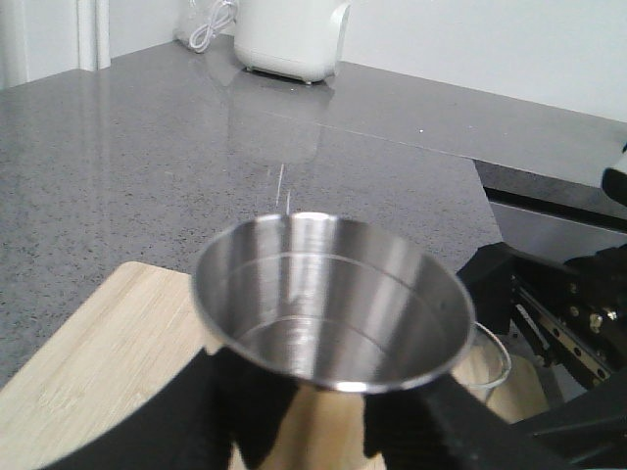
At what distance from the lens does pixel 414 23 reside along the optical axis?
1142 millimetres

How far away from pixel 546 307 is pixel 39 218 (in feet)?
1.20

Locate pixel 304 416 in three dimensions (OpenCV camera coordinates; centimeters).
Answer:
(-0.2, 3.3, 7.9)

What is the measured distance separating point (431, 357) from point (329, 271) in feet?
0.12

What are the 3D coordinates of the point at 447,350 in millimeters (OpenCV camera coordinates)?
(29, 29, 104)

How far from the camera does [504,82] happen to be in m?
1.19

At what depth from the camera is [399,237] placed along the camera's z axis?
12.4 centimetres

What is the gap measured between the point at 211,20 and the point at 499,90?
0.70 meters

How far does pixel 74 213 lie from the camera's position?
15.71 inches

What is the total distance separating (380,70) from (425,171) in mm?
640

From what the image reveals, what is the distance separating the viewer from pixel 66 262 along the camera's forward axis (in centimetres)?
34.2

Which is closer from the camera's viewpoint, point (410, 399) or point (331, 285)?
point (410, 399)

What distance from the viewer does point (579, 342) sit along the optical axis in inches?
9.93

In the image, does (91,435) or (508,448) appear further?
(91,435)

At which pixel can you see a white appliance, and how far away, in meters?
(292, 37), 0.874 meters

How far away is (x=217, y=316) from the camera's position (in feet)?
0.37

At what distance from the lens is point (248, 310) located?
12.8 centimetres

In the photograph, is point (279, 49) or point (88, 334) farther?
point (279, 49)
